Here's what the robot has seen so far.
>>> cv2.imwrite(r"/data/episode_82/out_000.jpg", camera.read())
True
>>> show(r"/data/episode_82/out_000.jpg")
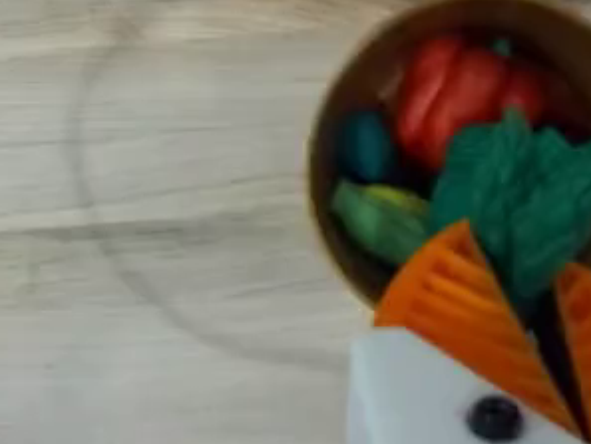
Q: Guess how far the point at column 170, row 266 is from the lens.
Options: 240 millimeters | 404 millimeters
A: 404 millimeters
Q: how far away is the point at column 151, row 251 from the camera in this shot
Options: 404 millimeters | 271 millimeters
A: 404 millimeters
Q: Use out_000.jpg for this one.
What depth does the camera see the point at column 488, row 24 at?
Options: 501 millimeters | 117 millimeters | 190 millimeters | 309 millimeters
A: 309 millimeters
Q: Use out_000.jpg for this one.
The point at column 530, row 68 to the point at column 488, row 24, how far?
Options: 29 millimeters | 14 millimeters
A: 29 millimeters
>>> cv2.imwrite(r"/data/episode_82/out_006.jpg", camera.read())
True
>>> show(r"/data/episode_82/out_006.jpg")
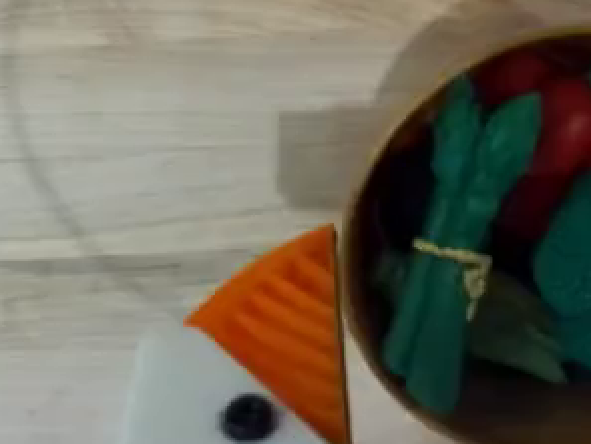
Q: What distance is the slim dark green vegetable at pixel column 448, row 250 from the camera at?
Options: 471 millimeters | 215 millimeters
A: 215 millimeters
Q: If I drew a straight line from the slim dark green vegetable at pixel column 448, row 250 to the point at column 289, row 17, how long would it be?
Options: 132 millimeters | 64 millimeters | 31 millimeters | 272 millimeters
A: 132 millimeters
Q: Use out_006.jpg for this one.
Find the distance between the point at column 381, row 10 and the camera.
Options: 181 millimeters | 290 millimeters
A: 290 millimeters
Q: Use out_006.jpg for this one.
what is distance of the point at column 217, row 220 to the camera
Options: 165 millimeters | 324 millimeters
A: 324 millimeters
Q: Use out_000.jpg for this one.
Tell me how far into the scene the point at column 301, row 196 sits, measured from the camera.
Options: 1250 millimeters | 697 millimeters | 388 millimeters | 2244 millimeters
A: 388 millimeters
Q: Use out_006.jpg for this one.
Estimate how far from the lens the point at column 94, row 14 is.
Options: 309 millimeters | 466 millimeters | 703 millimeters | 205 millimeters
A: 309 millimeters
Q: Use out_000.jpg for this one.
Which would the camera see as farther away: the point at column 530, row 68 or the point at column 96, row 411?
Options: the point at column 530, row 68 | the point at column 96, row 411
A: the point at column 96, row 411
